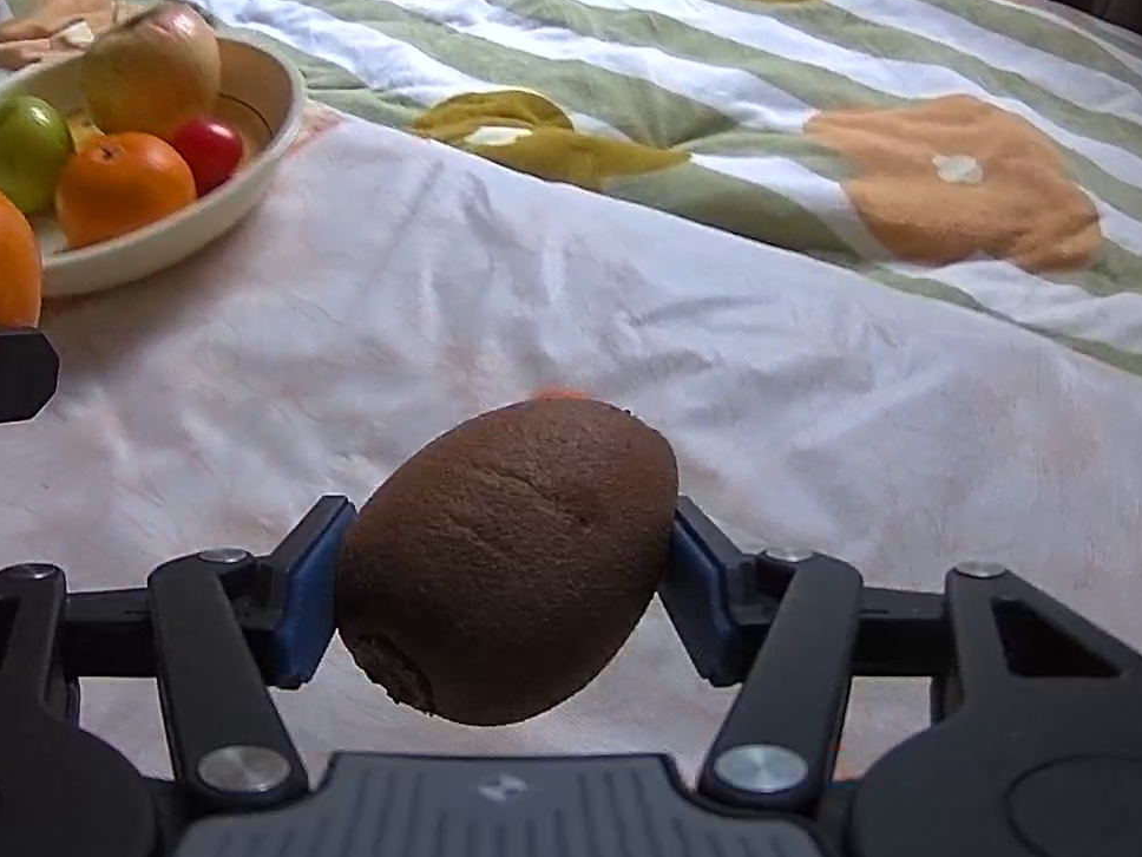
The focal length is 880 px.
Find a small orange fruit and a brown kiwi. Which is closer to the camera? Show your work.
Small orange fruit: at (117, 184), depth ≈ 31.6 cm
Brown kiwi: at (503, 562), depth ≈ 11.4 cm
Comparison: 11.4 < 31.6
Answer: brown kiwi
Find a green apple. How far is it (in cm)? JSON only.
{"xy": [18, 142], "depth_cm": 34.0}
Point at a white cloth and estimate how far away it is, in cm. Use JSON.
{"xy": [405, 286], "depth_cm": 33.3}
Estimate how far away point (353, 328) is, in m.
0.317
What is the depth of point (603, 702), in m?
0.213
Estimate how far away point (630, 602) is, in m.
0.120
